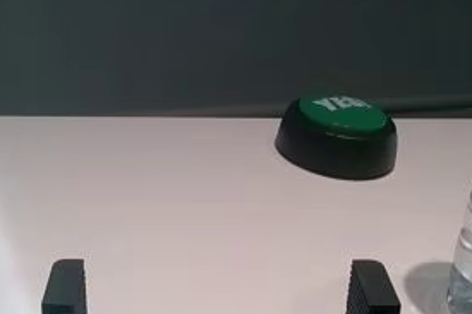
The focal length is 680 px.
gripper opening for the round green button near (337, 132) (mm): 83
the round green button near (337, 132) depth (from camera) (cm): 46.2
